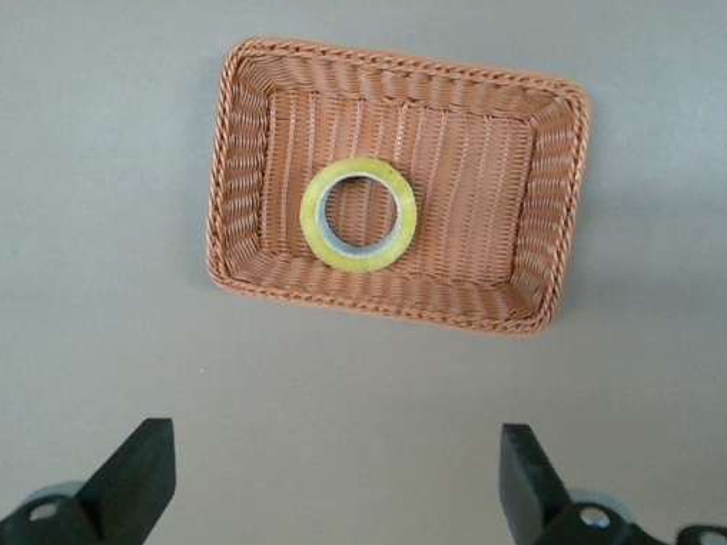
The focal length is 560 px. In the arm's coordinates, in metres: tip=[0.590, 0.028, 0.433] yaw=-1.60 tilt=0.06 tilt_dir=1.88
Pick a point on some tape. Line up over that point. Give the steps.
Tape: at (338, 253)
Where the gripper would land: (387, 263)
Error right in the picture ~ -0.050 m
Error up in the picture ~ 0.010 m
Picture right, in the arm's axes = (cos(yaw), sin(yaw)) = (cos(-1.60), sin(-1.60)) = (-0.029, -1.000)
Picture up, in the arm's axes = (-sin(yaw), cos(yaw)) = (1.000, -0.029)
Move = error right * picture right + error up * picture up = -0.050 * (-0.029, -1.000) + 0.010 * (1.000, -0.029) = (0.011, 0.050) m
Target = tip + move = (0.590, 0.028) + (0.011, 0.050) = (0.601, 0.078) m
Length of the move = sqrt(0.011**2 + 0.050**2) = 0.051 m
Lined up before the move (within 0.02 m)? 0.051 >= 0.02, so no
